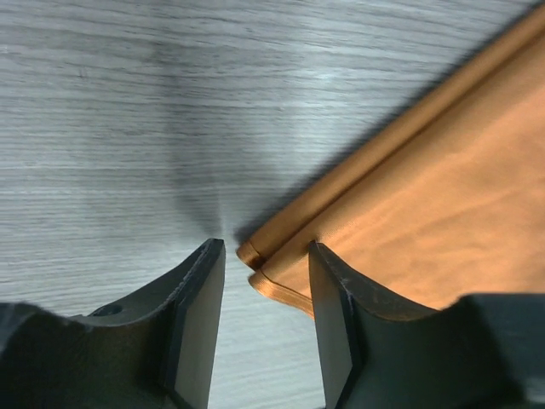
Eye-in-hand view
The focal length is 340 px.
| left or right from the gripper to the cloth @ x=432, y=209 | Right |
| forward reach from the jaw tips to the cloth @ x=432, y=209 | 31mm |
